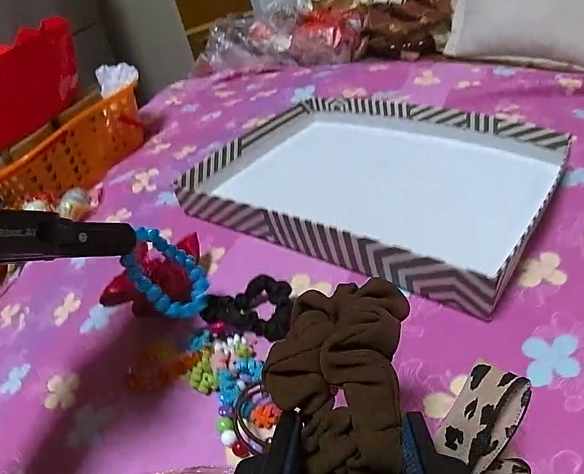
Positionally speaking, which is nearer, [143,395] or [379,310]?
[379,310]

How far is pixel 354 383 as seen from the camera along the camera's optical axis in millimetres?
115

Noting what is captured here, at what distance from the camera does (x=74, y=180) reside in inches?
23.76

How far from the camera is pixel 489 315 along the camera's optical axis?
0.708ft

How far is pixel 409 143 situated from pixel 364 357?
35.3 centimetres

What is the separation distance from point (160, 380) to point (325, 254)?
146mm

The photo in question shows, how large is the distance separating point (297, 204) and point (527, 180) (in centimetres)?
21.4

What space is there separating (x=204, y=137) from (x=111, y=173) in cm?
17.2

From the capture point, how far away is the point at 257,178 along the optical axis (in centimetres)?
44.5

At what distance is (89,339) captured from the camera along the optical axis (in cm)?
31.1

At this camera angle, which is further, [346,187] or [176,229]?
[176,229]

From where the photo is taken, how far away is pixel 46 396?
0.272m

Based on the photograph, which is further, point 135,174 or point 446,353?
point 135,174

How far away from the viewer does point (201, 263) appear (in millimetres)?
347

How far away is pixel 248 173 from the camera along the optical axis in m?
0.460

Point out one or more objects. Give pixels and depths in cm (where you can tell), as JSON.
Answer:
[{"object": "brown scrunchie", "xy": [339, 354], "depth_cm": 12.0}, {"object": "blue bead bracelet", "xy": [166, 275]}, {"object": "striped box", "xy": [339, 242], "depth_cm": 27.3}]

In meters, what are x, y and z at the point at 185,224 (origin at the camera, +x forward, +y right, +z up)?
(0.413, -0.109, 0.016)

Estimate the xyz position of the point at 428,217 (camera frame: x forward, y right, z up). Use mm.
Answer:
(315, 108, 18)
